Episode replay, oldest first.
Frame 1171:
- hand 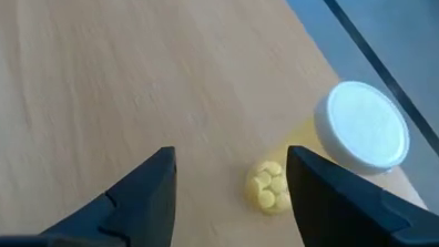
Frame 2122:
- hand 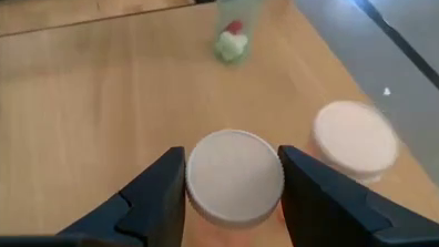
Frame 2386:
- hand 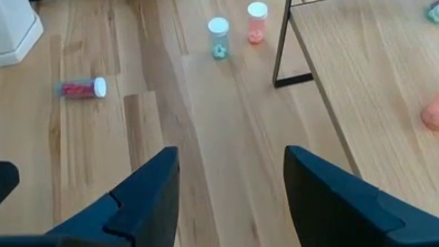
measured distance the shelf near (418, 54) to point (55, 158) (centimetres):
42
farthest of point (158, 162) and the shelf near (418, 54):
shelf near (418, 54)
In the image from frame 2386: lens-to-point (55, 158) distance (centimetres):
45
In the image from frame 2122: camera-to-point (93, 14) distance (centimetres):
43
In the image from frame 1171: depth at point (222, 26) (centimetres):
18
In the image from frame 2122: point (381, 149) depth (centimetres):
11
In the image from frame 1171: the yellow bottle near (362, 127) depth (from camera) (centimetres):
10
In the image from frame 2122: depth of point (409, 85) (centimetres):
162
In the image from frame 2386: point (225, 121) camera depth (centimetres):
47
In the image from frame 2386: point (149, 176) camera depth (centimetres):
8
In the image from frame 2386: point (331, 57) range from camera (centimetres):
33
